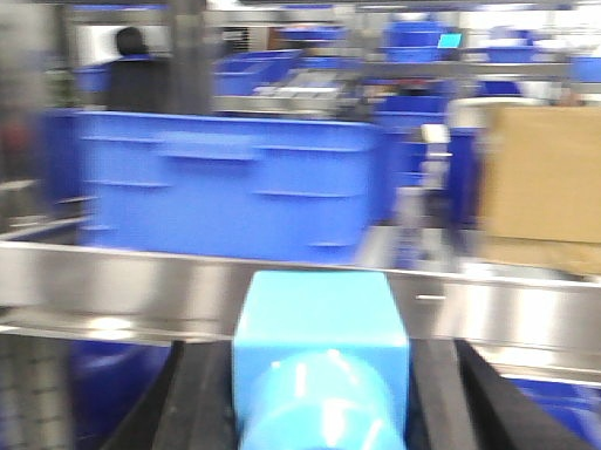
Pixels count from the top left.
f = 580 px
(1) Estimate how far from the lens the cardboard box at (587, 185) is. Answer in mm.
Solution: Approx. 610 mm
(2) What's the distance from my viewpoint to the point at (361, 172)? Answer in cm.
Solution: Approx. 63.3 cm
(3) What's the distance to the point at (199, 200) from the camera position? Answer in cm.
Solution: Approx. 64.6 cm
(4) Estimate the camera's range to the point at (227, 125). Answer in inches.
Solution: Approx. 24.8 in
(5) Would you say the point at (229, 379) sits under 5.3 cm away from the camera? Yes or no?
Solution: No
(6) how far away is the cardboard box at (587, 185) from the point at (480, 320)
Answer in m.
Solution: Approx. 0.183 m
